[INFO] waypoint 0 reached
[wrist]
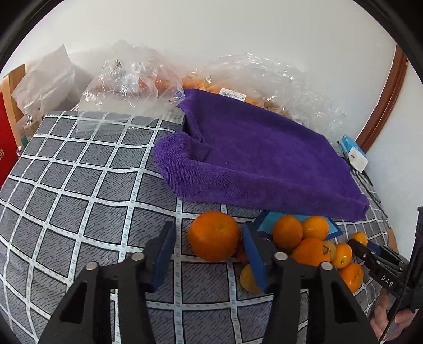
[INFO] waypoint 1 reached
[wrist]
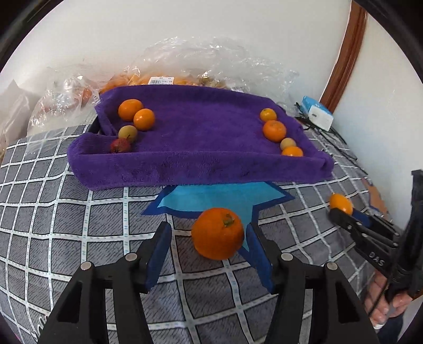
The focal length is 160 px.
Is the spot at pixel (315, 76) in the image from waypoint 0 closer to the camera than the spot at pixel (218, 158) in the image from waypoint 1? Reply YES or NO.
NO

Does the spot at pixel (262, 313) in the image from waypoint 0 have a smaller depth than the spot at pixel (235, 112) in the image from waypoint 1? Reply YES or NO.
YES

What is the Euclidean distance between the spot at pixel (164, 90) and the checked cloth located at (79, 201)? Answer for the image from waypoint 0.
~21.7 cm

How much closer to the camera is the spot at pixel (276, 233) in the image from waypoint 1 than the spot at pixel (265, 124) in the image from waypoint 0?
14.4 cm

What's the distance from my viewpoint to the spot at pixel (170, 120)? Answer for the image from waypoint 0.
~22.3 cm

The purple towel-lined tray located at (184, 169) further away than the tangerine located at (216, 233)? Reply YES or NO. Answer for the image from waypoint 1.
YES

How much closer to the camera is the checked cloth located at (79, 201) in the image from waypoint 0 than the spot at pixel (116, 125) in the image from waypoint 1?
8.3 cm

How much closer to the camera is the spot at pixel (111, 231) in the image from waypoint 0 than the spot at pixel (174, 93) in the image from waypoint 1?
15.9 cm

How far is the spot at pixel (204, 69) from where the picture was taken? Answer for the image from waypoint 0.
~30.2 cm

